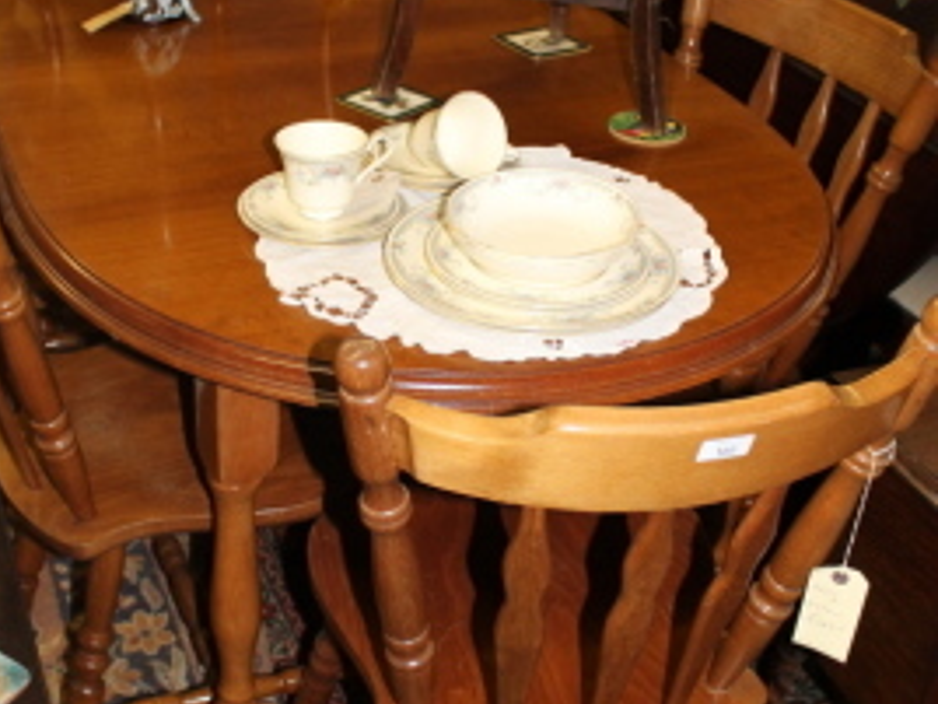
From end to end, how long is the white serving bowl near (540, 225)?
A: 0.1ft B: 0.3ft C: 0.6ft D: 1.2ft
C
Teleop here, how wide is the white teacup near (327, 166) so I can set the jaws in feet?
0.4ft
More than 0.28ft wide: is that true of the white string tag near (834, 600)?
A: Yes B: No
B
